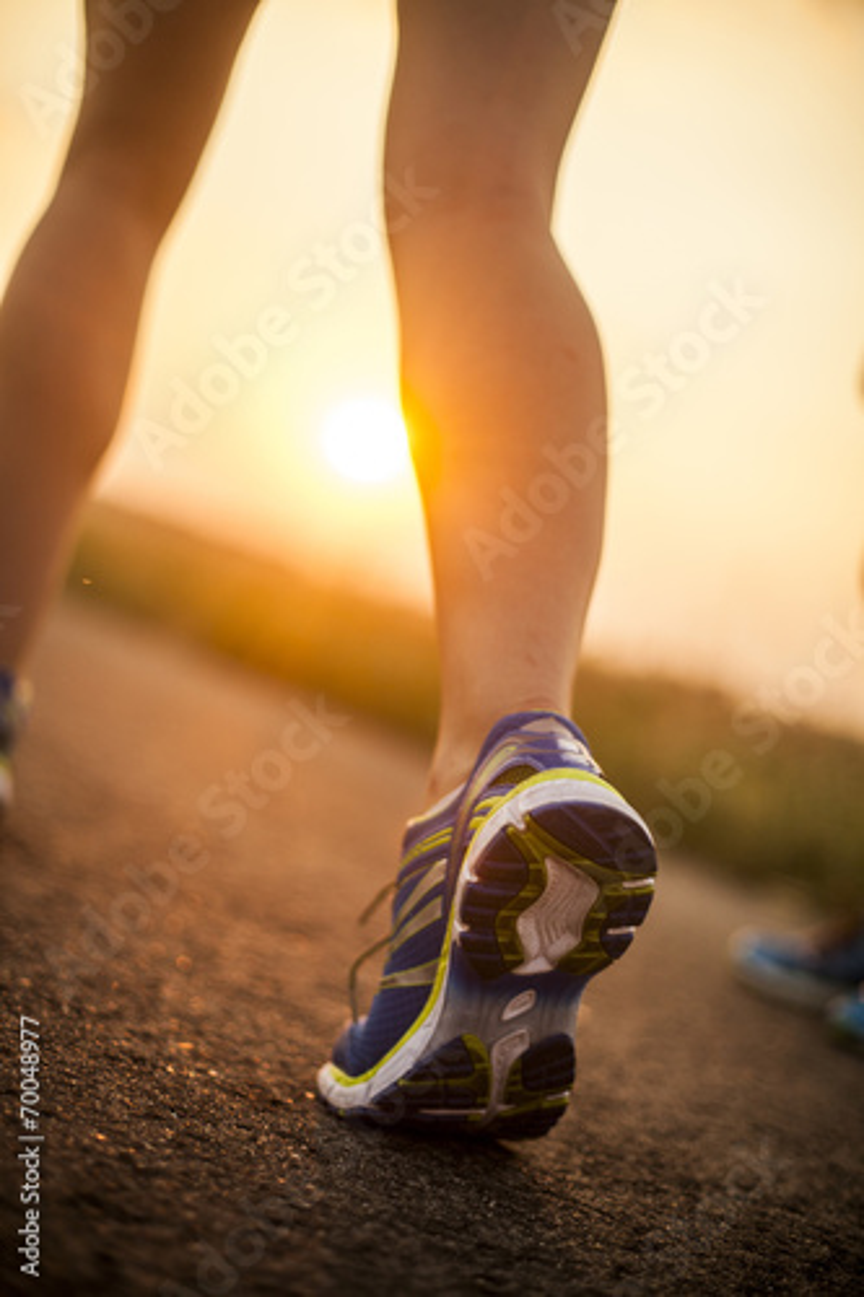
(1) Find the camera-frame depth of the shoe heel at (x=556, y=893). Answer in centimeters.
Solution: I'd estimate 65.3 cm.
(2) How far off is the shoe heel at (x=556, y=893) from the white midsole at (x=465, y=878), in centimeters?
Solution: It comes to 3.9 cm.
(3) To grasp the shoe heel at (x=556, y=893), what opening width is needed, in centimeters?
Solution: 7.3 cm or so.
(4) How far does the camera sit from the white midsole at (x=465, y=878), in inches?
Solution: It's 25.9 in away.
